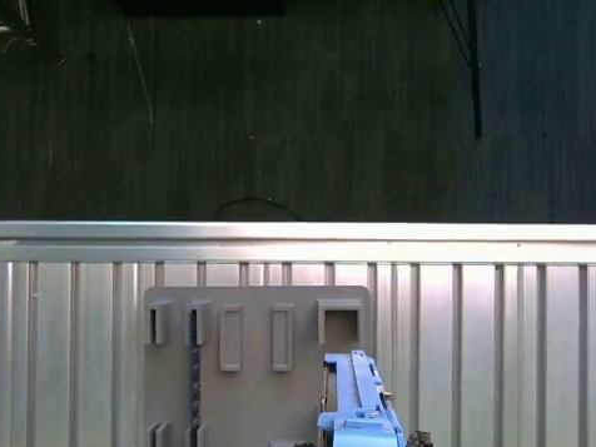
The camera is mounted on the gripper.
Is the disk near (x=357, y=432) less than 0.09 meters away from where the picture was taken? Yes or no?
no
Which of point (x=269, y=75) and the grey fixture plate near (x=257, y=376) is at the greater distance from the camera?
point (x=269, y=75)
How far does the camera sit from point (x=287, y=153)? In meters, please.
1.335 meters
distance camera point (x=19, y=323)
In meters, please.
0.468 meters
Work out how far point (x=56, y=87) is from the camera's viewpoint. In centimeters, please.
138.5 centimeters
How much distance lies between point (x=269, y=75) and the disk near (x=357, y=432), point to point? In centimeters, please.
130.8 centimeters
